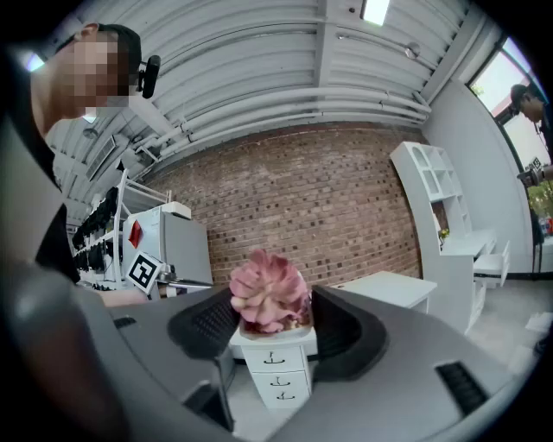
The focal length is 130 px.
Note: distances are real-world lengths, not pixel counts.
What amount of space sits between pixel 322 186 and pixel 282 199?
16.40 inches

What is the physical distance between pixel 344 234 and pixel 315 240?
0.273m

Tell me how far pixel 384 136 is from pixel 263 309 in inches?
86.75

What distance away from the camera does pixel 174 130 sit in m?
1.017

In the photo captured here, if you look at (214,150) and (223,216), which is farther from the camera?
(214,150)

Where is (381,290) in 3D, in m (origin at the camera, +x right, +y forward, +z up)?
(0.693, 0.679, -0.466)

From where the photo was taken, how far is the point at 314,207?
117.6 cm

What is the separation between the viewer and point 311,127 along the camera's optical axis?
1.362 meters

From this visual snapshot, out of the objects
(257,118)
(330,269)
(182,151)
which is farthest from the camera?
(182,151)

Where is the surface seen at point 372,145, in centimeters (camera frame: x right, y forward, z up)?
(115.4, 125.1, 93.1)

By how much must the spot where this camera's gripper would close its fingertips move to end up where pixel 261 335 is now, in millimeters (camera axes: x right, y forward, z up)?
(-5, -31, -29)

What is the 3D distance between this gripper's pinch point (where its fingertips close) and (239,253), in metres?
1.142

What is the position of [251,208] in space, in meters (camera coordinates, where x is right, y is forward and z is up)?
(-0.254, 1.229, 0.124)

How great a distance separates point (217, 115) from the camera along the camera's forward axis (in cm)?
103.0

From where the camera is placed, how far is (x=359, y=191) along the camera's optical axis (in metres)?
1.165

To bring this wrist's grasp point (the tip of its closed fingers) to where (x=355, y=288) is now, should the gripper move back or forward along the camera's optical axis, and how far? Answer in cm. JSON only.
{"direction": "forward", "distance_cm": 73.9}

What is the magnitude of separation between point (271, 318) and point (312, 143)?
1597 millimetres

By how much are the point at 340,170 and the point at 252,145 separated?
102.0cm

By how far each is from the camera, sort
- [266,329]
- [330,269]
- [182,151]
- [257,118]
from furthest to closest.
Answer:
[182,151]
[257,118]
[330,269]
[266,329]

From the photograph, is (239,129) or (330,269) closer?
(330,269)

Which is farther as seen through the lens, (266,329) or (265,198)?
(265,198)

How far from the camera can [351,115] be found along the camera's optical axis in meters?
1.213

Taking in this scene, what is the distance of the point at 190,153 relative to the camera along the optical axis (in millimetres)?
1463

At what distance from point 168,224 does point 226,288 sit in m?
0.963

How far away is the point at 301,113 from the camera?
121.2cm

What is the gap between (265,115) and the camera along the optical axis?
3.783 feet

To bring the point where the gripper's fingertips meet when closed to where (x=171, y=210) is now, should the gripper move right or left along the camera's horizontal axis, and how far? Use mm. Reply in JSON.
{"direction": "left", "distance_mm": 718}
